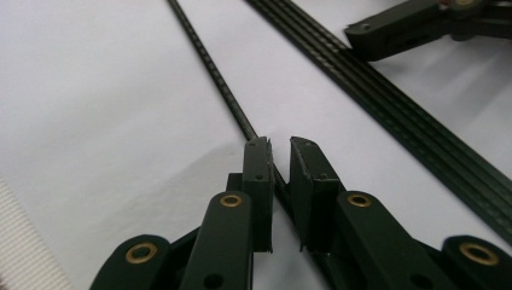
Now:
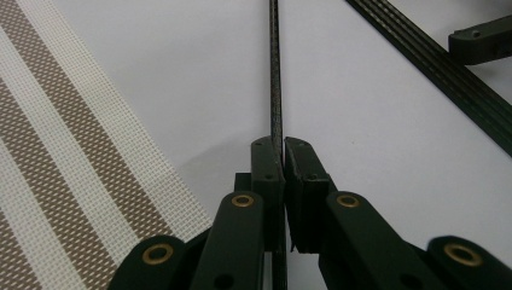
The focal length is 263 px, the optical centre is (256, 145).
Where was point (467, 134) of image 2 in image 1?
[369, 136]
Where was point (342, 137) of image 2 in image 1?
[224, 147]
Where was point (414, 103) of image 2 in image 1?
[312, 105]
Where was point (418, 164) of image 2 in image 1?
hidden
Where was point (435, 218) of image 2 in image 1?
hidden
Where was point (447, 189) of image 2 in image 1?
hidden
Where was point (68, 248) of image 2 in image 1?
out of view
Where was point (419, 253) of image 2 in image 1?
on the gripper
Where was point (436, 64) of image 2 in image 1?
[337, 62]
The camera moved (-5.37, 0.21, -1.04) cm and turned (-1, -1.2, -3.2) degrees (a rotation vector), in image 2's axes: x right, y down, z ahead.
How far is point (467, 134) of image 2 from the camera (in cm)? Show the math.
Same point in image 1: (369, 136)
Lens distortion: small
Corrected for the turn = (369, 136) rotated by (1, 1.2, 3.2) degrees = (376, 138)
Disparity in x = 376 - 467 = -91 px
Pixels from centre = 376 - 256 = 120 px
Depth = (focal length * move right - pixels from centre * move ahead) / disparity = (263 * (-5.37) - 120 * (-1.04)) / (-91) = (-1412.31 - (-124.8)) / (-91) = -1287.51 / (-91) = 14.1 cm
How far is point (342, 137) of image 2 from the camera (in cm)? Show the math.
Same point in image 1: (224, 147)
Lens distortion: small
Corrected for the turn = (224, 147) rotated by (1, 1.2, 3.2) degrees = (230, 141)
Disparity in x = 230 - 342 = -112 px
Pixels from centre = 230 - 256 = -26 px
Depth = (focal length * move right - pixels from centre * move ahead) / disparity = (263 * (-5.37) - (-26) * (-1.04)) / (-112) = (-1412.31 - 27.04) / (-112) = -1439.35 / (-112) = 12.9 cm
